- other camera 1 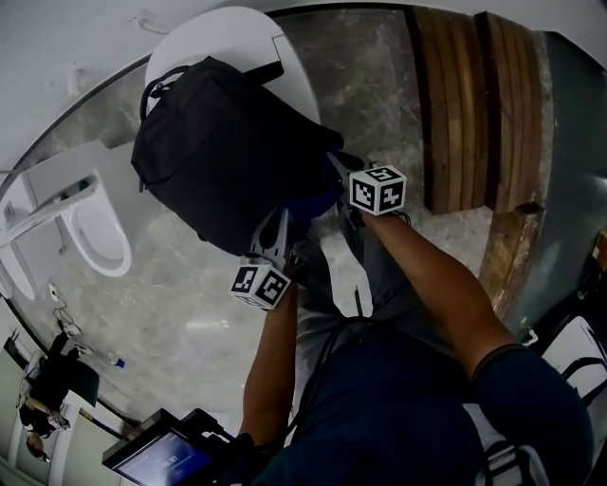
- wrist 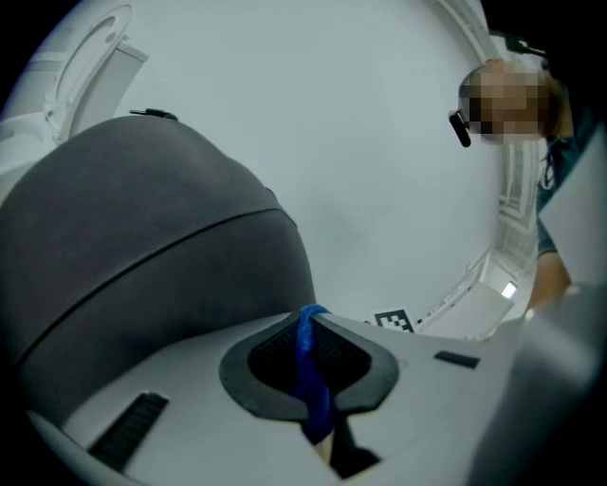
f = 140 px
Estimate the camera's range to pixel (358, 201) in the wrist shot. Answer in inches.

28.6

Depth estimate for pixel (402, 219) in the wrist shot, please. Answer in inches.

31.4

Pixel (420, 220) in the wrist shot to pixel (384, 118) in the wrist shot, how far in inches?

26.9

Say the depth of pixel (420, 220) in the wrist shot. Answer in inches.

32.2

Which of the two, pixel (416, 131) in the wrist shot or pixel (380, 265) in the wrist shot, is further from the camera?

pixel (380, 265) in the wrist shot

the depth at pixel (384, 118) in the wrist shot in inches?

20.4

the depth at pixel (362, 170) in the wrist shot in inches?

25.5

